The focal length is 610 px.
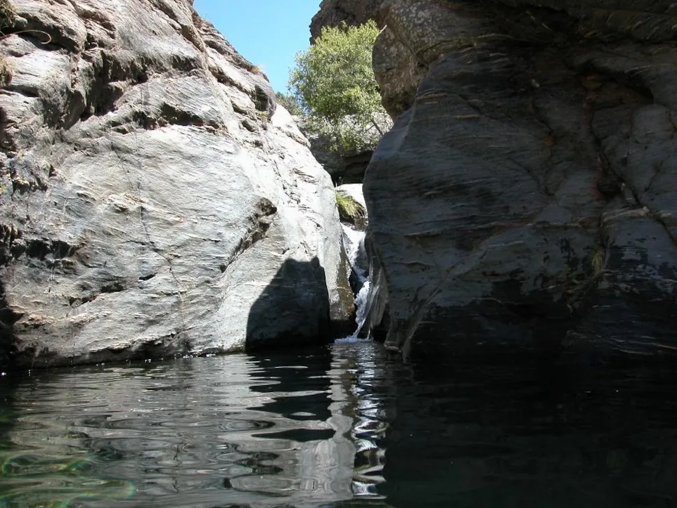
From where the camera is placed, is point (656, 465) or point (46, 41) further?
point (46, 41)

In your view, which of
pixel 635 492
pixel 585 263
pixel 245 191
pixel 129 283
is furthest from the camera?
pixel 245 191

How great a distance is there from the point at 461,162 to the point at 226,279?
4580 millimetres

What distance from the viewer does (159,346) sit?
934cm

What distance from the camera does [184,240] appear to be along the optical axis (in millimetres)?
9987

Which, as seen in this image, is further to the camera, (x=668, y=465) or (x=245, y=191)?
(x=245, y=191)

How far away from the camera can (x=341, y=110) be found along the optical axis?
29.8 m

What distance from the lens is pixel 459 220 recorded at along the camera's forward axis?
810 centimetres

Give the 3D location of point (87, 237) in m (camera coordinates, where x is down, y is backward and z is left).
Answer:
(-0.23, -8.74, 3.59)

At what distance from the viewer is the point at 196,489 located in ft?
8.71

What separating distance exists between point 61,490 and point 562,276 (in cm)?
638

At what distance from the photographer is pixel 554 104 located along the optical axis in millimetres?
8348

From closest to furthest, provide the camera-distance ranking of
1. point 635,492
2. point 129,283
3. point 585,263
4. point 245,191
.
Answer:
point 635,492 → point 585,263 → point 129,283 → point 245,191

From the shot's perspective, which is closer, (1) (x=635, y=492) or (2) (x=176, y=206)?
(1) (x=635, y=492)

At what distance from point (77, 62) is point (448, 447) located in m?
8.22

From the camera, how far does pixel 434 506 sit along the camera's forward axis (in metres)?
2.43

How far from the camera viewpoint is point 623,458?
3.10 meters

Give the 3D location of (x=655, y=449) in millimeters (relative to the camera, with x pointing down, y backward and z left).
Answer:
(1043, -3250, -1691)

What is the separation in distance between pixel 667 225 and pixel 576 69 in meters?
2.61

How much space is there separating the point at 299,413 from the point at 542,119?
578 centimetres

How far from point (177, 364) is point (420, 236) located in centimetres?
382

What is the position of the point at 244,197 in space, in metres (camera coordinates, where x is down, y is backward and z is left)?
(-1.04, -11.14, 1.72)

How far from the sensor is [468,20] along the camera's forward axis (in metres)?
8.66
